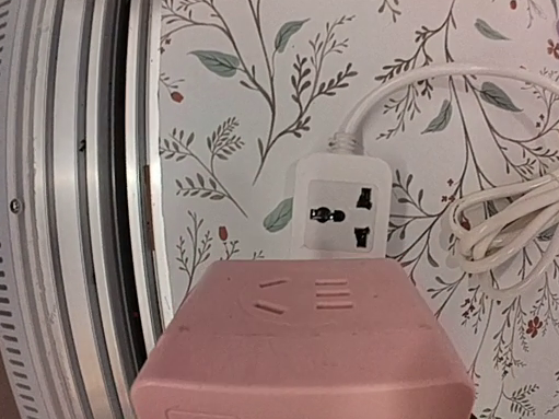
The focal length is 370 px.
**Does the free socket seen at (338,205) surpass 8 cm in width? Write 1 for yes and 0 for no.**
0

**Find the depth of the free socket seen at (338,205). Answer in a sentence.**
Relative to the camera, the free socket seen at (338,205) sits at a depth of 18.3 cm.

